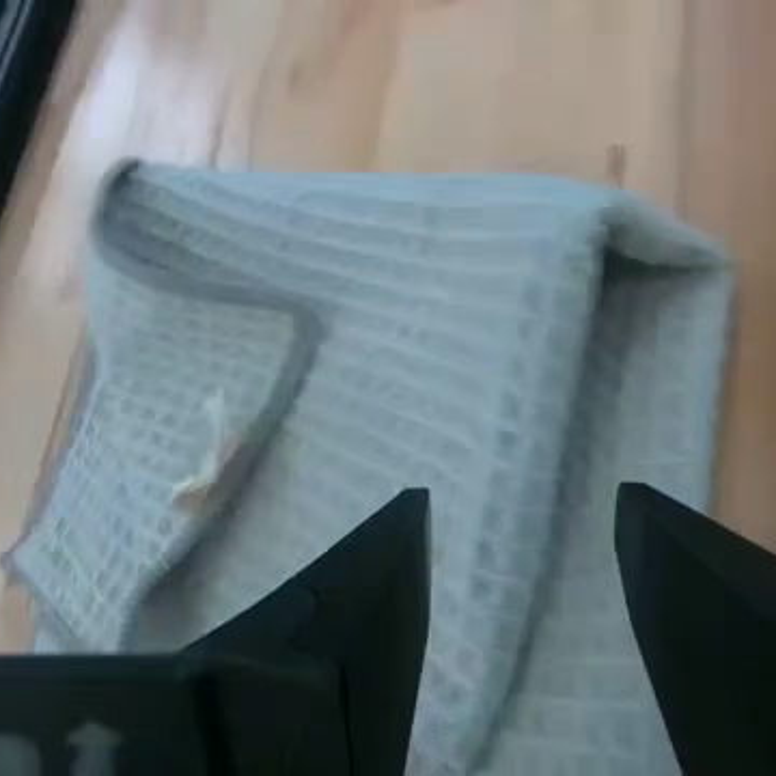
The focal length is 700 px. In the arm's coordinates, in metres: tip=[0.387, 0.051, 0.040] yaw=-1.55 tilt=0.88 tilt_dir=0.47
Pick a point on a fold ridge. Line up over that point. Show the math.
Fold ridge: at (514, 531)
Going straight down, the gripper lands at: (602, 563)
Error right in the image ~ -0.014 m
Error up in the image ~ 0.005 m
Image right, in the arm's axes = (cos(yaw), sin(yaw)) = (cos(-1.55), sin(-1.55)) = (0.021, -1.000)
Image up, in the arm's axes = (-sin(yaw), cos(yaw)) = (1.000, 0.021)
Move = error right * image right + error up * image up = -0.014 * (0.021, -1.000) + 0.005 * (1.000, 0.021) = (0.005, 0.014) m
Goal = tip + move = (0.387, 0.051) + (0.005, 0.014) = (0.392, 0.065) m
Distance to move = sqrt(0.005**2 + 0.014**2) = 0.015 m
Already lined up (within 0.02 m)? 0.015 < 0.02, so yes
